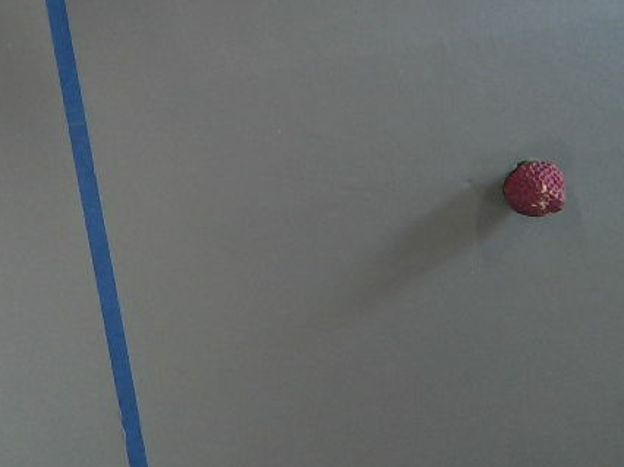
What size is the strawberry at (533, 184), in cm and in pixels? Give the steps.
Physical size ≈ 3.0 cm
Endpoints: (533, 160), (533, 215)
Size in the image = 215 - 160 = 55 px
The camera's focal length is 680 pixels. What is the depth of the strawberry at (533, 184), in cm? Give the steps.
Distance from the camera = focal length × physical size / size in the image = 680 × 3.0 / 55 = 37.1 cm
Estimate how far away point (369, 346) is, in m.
0.382
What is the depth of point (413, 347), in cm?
38.4
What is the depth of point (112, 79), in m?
0.358
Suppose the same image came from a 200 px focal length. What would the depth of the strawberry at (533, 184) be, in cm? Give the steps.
Distance from the camera = focal length × physical size / size in the image = 200 × 3.0 / 55 = 10.9 cm
